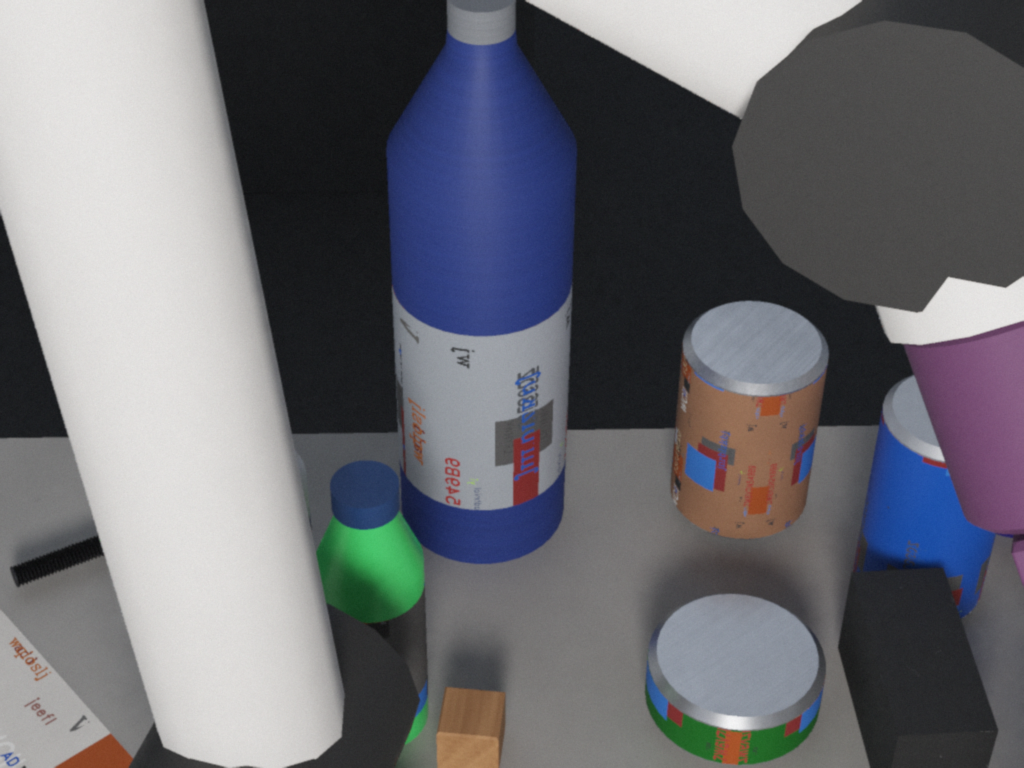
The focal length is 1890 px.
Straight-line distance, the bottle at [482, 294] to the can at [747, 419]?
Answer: Just about 6.3 inches.
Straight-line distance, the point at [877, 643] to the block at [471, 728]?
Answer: Just about 7.6 inches.
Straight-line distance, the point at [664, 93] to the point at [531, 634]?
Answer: Just about 74.7 inches.
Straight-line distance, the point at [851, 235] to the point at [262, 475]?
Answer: Just about 8.4 inches.
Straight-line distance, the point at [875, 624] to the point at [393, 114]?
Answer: Just about 66.5 inches.
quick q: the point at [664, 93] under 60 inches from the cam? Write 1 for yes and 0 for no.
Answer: 0
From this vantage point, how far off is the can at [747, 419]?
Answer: Its depth is about 37.3 inches.
